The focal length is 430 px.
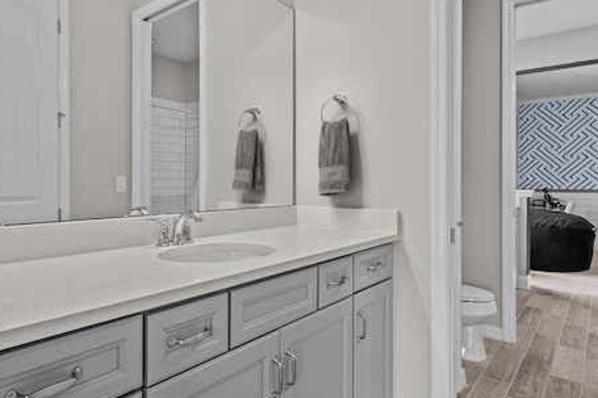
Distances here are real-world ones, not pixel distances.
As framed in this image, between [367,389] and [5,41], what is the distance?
1.69 meters

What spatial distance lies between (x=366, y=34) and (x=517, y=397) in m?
1.88

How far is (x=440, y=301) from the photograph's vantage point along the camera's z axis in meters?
1.79

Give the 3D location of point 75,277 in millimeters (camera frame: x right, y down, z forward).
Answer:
(-528, 186, 966)

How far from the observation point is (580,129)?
23.3 feet

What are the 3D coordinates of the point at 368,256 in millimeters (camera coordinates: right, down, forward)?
(260, 219, 1686)

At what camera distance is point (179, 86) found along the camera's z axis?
1.68m

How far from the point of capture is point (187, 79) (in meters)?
1.71

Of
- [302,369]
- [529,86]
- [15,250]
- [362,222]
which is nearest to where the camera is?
[15,250]

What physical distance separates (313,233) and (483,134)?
5.48 feet

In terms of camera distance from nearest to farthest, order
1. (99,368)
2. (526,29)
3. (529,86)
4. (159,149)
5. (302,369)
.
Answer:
(99,368) < (302,369) < (159,149) < (526,29) < (529,86)

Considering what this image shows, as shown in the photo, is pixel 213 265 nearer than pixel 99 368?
No

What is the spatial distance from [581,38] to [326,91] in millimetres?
3650

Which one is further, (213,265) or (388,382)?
(388,382)

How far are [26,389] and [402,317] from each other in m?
1.51

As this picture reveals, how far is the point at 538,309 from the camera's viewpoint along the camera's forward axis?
12.1 feet

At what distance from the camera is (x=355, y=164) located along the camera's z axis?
199 cm

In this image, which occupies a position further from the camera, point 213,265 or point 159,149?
point 159,149

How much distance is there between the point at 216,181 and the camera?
1857 mm

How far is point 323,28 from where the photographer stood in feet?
6.84

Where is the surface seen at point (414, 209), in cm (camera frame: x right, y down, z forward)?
(48, 4, 185)

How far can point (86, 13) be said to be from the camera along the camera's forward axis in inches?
51.4

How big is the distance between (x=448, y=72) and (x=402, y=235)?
70cm
